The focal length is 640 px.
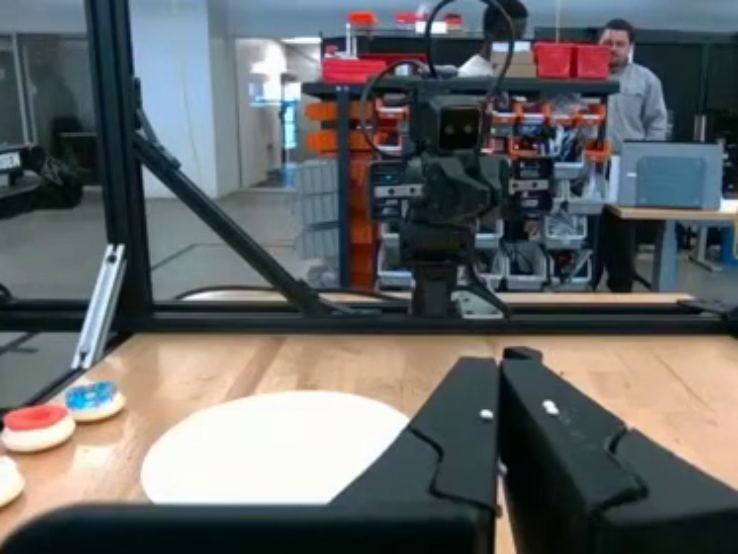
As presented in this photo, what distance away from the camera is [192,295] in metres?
0.89

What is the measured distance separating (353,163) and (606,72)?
1.02m

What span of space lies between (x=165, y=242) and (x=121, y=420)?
11.328 ft

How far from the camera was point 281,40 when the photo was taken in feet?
16.18

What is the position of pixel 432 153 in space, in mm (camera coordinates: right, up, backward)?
(62, 120, -617)

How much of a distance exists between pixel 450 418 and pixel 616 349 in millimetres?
669

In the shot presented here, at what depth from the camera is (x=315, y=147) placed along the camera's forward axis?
8.741 ft

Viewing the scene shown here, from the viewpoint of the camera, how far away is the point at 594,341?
717 millimetres

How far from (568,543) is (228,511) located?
0.143 ft

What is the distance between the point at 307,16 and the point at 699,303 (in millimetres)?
4662

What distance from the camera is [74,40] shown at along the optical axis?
484.6 centimetres

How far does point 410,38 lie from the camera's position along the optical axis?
3.38 meters

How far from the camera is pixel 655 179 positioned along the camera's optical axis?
6.875 ft

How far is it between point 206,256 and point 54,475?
3.24m

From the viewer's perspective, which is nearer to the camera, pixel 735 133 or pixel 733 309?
pixel 733 309

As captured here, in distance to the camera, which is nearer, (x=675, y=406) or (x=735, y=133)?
(x=675, y=406)

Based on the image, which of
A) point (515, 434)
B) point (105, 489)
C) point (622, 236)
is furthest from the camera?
point (622, 236)

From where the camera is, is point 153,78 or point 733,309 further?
point 153,78

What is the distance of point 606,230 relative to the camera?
229.8 centimetres

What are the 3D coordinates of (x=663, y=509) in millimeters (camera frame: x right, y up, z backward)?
(26, -21, -55)

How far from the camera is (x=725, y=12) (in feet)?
14.59

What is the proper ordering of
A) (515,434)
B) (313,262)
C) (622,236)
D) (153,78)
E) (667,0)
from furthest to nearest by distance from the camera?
(153,78) → (667,0) → (313,262) → (622,236) → (515,434)

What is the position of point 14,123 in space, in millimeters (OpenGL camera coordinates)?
(-2576, 1127, -4929)
